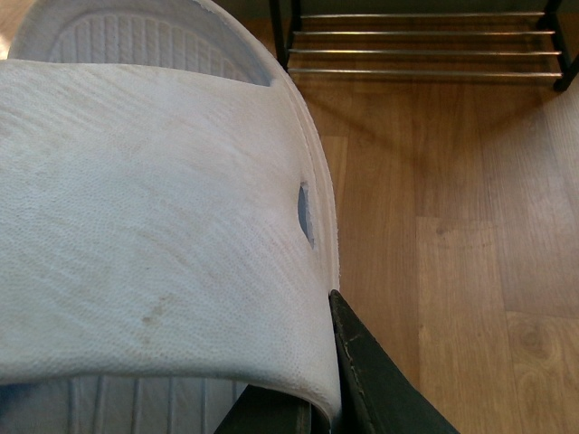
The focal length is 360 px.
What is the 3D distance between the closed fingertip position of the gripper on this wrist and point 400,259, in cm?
43.3

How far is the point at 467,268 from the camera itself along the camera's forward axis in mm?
490

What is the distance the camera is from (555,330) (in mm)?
443

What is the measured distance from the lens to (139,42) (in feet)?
0.382

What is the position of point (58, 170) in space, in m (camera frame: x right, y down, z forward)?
(-0.039, -0.009, 0.060)

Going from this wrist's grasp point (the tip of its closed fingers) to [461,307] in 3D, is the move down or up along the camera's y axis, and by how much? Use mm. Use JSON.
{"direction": "down", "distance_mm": 90}

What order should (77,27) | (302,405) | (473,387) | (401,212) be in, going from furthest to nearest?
(401,212) → (473,387) → (77,27) → (302,405)

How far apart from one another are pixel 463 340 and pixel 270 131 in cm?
46.1

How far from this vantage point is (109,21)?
0.115 metres

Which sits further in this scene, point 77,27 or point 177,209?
point 77,27

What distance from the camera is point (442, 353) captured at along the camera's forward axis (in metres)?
0.444

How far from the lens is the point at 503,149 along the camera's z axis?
1.871 feet

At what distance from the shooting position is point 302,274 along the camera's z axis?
2.76 inches

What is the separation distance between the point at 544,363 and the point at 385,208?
27.5 cm

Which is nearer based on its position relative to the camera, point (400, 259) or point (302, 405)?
point (302, 405)

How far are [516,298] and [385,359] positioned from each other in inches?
19.19

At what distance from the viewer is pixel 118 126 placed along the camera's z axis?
6.7 cm

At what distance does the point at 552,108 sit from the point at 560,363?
415 millimetres

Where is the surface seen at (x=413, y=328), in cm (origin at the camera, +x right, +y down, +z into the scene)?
(15.9, 13.8, 46.1)

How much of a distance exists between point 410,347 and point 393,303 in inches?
2.31

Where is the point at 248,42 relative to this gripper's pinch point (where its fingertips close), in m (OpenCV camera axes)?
(-0.020, -0.076, 0.008)

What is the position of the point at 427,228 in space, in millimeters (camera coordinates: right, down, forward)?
(200, 10, 523)

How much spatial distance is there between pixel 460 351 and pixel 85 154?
485 mm

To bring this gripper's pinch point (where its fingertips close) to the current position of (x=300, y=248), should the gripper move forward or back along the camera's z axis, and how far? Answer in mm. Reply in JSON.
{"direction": "back", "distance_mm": 29}

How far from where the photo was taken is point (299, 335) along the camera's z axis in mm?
64

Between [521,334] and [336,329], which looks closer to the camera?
[336,329]

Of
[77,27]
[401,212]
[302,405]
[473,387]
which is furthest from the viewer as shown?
[401,212]
